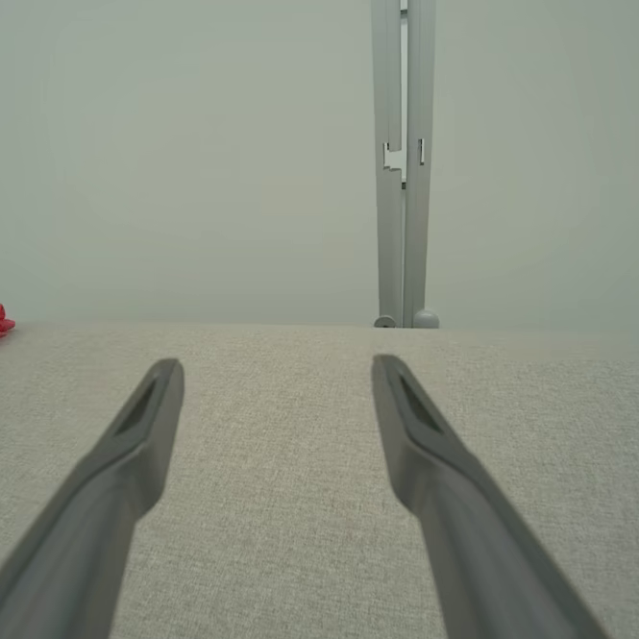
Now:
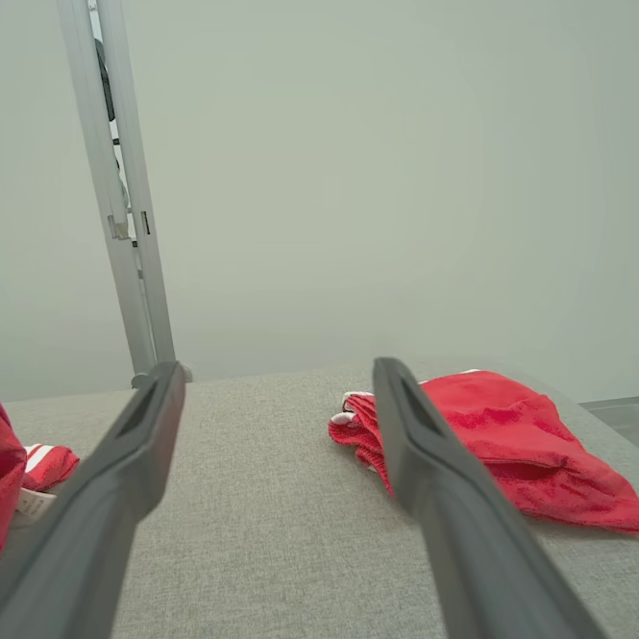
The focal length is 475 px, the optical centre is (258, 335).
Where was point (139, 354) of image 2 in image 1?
[388, 293]
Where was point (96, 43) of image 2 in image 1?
out of view
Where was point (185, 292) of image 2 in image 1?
[451, 233]
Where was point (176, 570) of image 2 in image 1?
[543, 534]
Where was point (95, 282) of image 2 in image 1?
[356, 216]
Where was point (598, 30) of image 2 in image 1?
out of view
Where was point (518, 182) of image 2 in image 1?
out of view
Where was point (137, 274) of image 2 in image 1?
[402, 210]
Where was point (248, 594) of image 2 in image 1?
out of view
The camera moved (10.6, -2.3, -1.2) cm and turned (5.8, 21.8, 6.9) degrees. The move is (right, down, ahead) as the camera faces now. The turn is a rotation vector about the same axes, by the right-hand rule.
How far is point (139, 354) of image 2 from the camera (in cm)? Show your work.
Match in image 1: (388, 293)
Lens distortion: small
Corrected for the turn = (388, 293) rotated by (-5.8, -21.8, -6.9) degrees = (201, 338)
Disparity in x = 201 - 139 = 62 px
Pixels from centre = 201 - 258 = -57 px
Depth = (focal length * move right - pixels from centre * move ahead) / disparity = (475 * 10.6 - (-57) * (-1.2)) / 62 = (5035 - 68.4) / 62 = 4966.6 / 62 = 80.1 cm
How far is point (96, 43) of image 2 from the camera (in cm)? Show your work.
Match in image 1: out of view, so can't triangulate
Estimated depth: about 62.4 cm
